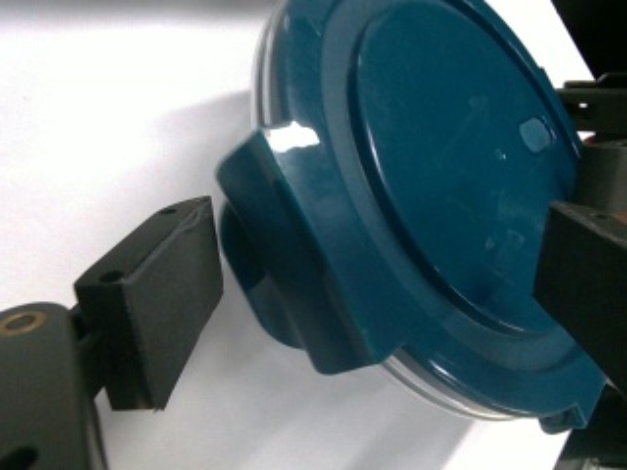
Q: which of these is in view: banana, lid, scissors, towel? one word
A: Lid
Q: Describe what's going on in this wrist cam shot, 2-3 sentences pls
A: A round container with a glossy dark-teal lid sits tilted on a white surface. Black gripper fingers are on either side of it, one at the left and one at the right edge of the view.
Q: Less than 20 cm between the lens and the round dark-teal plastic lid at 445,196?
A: Yes.
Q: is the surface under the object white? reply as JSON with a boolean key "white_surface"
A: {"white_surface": true}
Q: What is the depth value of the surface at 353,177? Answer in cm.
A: 9.4 cm.
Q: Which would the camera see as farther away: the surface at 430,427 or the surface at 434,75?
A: The surface at 430,427.
